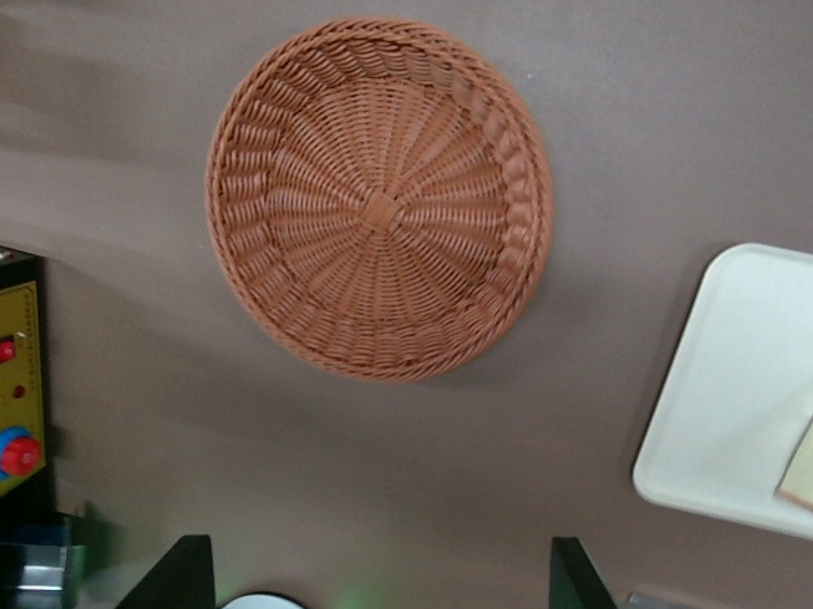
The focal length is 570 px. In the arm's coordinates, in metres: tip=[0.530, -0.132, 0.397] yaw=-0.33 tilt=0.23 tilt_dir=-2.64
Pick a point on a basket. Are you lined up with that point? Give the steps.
Basket: at (381, 190)
Spot straight below the gripper: (478, 281)
Gap right in the picture ≈ -0.086 m
Gap up in the picture ≈ 0.079 m
Picture right, in the arm's axes = (cos(yaw), sin(yaw)) = (cos(-0.33), sin(-0.33)) = (0.946, -0.324)
Picture up, in the arm's axes = (-sin(yaw), cos(yaw)) = (0.324, 0.946)
Move = gap right × picture right + gap up × picture up = -0.086 × (0.946, -0.324) + 0.079 × (0.324, 0.946) = (-0.056, 0.103) m
Target = tip + move = (0.530, -0.132) + (-0.056, 0.103) = (0.474, -0.029) m
Length of the move = √((-0.056)² + 0.103²) = 0.117 m
Lined up (within 0.02 m)? 0.117 ≥ 0.02, so no
